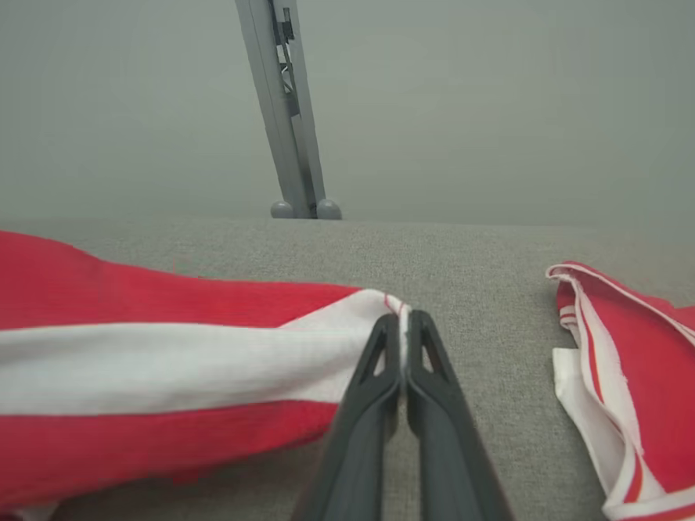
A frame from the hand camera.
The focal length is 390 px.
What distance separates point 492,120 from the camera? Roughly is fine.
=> 0.52 metres
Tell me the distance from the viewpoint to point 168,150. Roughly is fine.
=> 0.65 metres
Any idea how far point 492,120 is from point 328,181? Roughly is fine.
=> 0.26 metres
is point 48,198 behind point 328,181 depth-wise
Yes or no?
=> yes
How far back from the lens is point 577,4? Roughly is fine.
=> 0.42 metres
